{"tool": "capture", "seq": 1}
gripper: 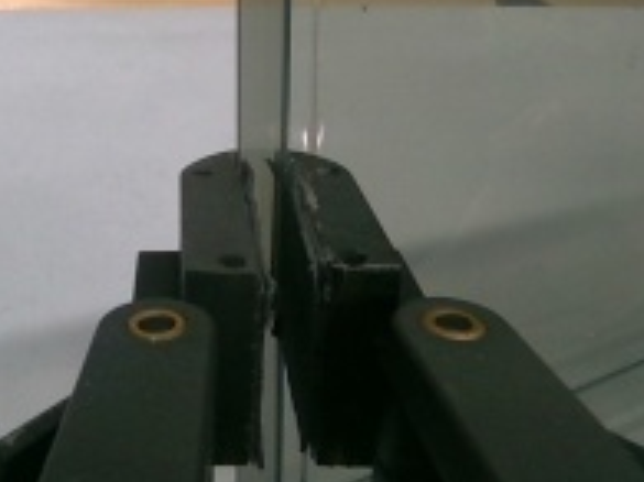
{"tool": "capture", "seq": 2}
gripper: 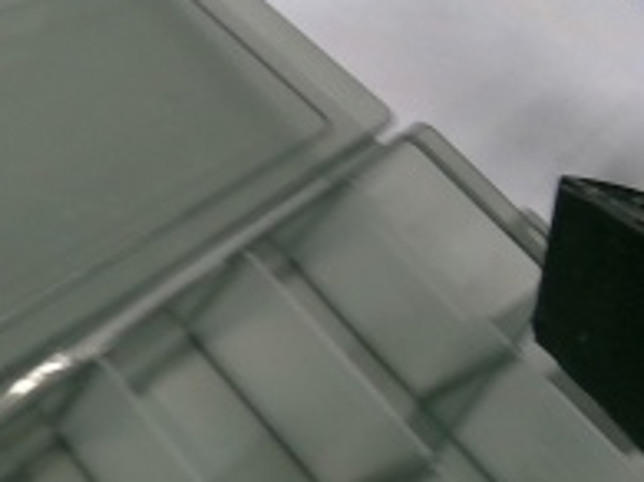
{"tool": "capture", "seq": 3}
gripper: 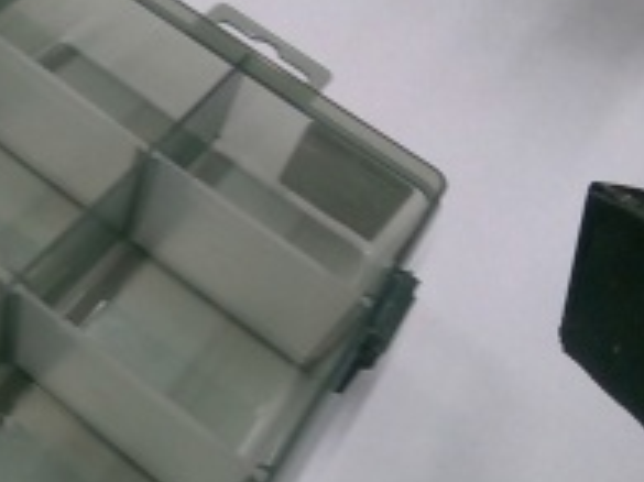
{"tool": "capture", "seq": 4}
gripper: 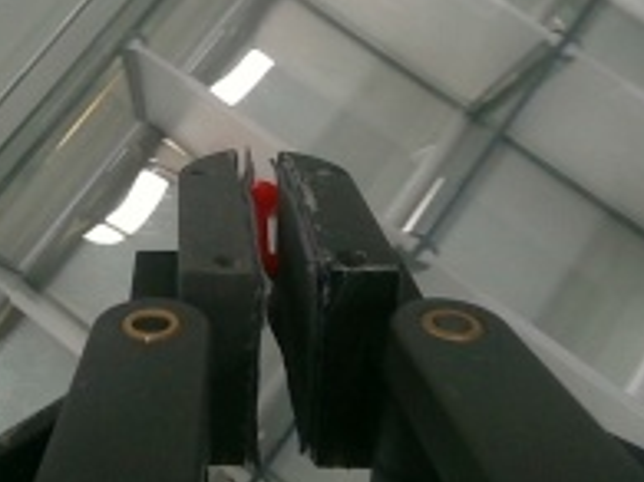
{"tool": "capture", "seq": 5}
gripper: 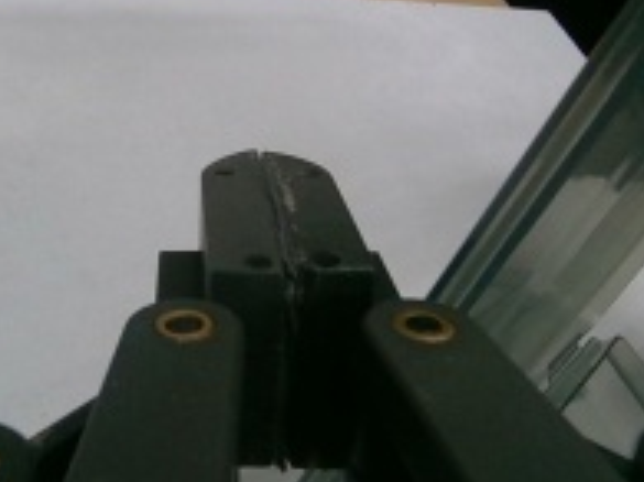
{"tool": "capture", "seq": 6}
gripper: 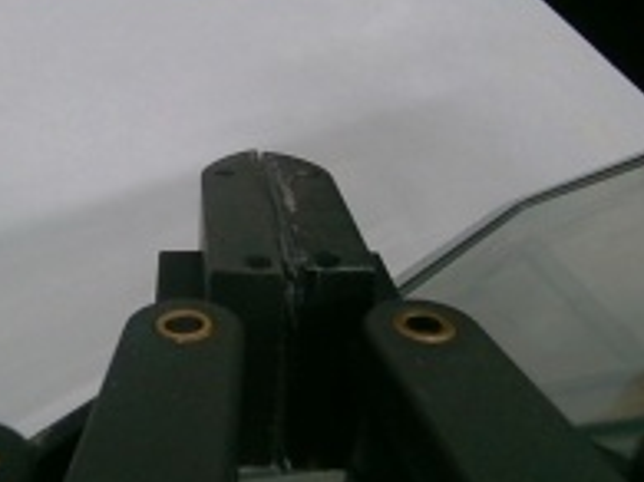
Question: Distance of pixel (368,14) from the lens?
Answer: ~42.1 cm

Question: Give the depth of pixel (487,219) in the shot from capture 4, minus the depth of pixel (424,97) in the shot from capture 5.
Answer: -20.0 cm

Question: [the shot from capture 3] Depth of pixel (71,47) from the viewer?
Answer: ~23.0 cm

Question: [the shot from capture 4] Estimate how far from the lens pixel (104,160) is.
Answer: ~16.1 cm

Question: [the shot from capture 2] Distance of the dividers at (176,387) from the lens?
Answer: ~19.2 cm

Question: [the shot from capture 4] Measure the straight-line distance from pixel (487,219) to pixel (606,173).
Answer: ~2.6 cm

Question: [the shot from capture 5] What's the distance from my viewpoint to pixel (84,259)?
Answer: ~18.2 cm

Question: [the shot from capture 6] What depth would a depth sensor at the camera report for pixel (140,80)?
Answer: ~27.2 cm

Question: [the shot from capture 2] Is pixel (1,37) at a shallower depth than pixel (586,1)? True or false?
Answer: true

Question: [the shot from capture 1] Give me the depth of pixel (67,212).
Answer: ~18.4 cm

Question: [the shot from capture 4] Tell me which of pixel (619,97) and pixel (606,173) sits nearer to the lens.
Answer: pixel (619,97)

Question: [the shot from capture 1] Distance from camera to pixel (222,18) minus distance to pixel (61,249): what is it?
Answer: ~8.5 cm

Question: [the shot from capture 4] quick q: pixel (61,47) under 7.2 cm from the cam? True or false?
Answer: false

